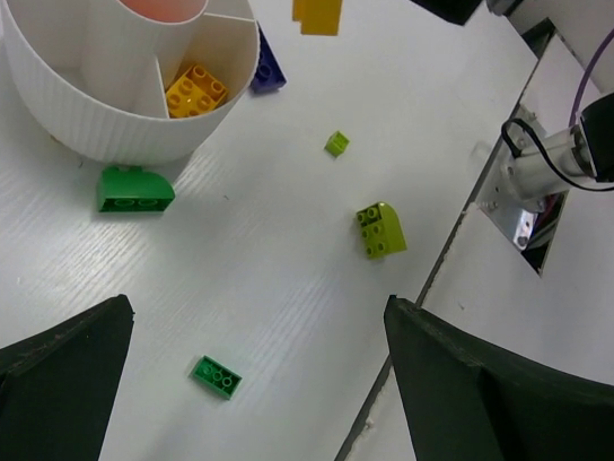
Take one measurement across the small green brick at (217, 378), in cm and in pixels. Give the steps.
Actual size ≈ 3.2 cm
Edges: (196, 366), (235, 389)
Apparent size = √((235 - 196)² + (389 - 366)²) = 45 px
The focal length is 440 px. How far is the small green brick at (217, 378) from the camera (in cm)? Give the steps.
Depth = focal length · actual size / apparent size = 440 · 3.2 / 45 = 31.3 cm
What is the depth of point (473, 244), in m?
0.482
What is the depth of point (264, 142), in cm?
39.0
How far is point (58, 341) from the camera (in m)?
0.103
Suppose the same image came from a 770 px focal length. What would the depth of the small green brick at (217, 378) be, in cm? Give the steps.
Depth = focal length · actual size / apparent size = 770 · 3.2 / 45 = 54.8 cm
